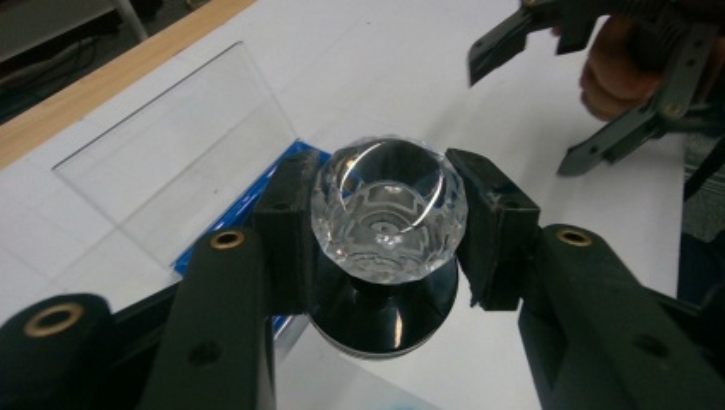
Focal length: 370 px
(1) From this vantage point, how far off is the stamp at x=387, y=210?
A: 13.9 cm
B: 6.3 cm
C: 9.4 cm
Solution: C
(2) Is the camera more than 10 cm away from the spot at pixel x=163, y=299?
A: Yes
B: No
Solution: B
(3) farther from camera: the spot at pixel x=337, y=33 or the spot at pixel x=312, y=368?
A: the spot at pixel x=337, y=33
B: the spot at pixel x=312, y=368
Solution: A
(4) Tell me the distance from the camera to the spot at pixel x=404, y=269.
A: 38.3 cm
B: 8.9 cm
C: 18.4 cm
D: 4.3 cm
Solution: B
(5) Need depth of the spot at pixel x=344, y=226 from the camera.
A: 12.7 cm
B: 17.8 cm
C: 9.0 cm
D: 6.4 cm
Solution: C
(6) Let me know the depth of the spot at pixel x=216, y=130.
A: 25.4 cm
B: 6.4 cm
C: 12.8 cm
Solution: A
